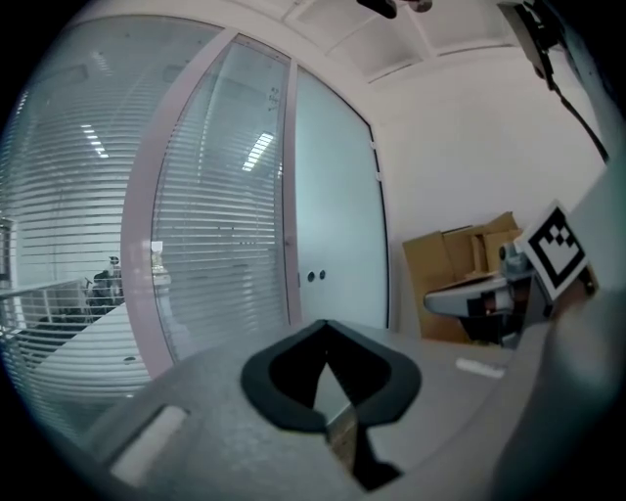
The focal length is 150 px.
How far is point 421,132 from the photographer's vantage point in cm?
92.4

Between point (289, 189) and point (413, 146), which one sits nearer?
point (289, 189)

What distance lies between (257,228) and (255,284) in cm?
16.6

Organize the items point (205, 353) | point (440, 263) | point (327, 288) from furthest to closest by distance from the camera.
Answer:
point (440, 263) > point (327, 288) > point (205, 353)

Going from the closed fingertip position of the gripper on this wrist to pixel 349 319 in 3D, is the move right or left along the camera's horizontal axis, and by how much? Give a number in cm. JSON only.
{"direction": "right", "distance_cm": 15.7}

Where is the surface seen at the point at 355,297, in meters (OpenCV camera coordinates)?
(0.201, 0.264, 0.743)

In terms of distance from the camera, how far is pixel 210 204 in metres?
0.330

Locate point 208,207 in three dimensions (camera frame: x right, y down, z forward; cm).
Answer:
(-28.4, -10.5, 32.7)

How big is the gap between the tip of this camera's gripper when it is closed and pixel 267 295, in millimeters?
369

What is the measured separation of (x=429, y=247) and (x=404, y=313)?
535mm

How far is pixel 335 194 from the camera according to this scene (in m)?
0.684

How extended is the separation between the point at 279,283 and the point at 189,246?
0.277 metres

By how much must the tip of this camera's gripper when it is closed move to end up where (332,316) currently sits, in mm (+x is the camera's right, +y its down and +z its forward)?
(57, 250, 504)

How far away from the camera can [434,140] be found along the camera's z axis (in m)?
0.863

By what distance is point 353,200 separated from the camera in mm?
791

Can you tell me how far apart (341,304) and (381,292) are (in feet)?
1.494

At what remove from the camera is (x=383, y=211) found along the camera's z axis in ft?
3.480

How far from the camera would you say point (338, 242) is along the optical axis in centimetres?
67.7

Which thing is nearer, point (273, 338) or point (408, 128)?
point (273, 338)

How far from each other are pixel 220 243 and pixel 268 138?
398 mm

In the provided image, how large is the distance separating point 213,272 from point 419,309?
3.773ft

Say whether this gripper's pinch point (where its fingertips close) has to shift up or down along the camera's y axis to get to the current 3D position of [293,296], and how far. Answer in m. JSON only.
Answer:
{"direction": "down", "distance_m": 0.109}

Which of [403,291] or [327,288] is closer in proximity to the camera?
[327,288]

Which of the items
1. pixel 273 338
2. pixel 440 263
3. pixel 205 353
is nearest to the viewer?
pixel 205 353

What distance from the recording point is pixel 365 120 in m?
1.063

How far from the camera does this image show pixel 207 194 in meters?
0.323

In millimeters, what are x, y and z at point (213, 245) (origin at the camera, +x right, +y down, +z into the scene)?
(-269, -8, 335)
